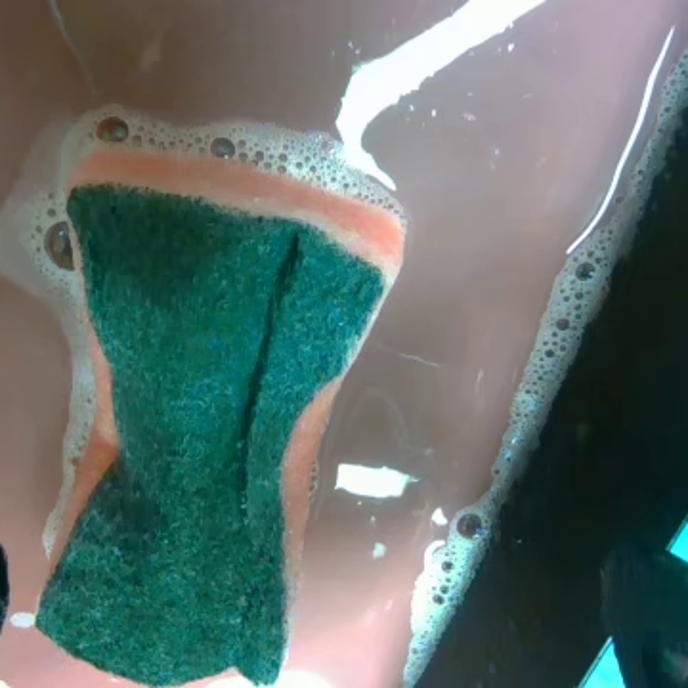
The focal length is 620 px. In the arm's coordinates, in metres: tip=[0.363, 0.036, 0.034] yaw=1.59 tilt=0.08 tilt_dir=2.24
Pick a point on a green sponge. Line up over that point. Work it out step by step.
Green sponge: pixel (211, 421)
Going straight down, the gripper lands at: (298, 522)
Offset right in the picture ~ -0.014 m
Offset up in the picture ~ 0.021 m
Picture right, in the arm's axes = (cos(yaw), sin(yaw)) = (cos(1.59), sin(1.59)) = (-0.019, 1.000)
Picture up, in the arm's axes = (-sin(yaw), cos(yaw)) = (-1.000, -0.019)
Move = offset right * picture right + offset up * picture up = -0.014 * (-0.019, 1.000) + 0.021 * (-1.000, -0.019) = (-0.021, -0.014) m
Target = tip + move = (0.363, 0.036) + (-0.021, -0.014) = (0.342, 0.022) m
Length of the move = sqrt((-0.021)**2 + (-0.014)**2) = 0.025 m
Already lined up (within 0.02 m)? 0.025 >= 0.02, so no
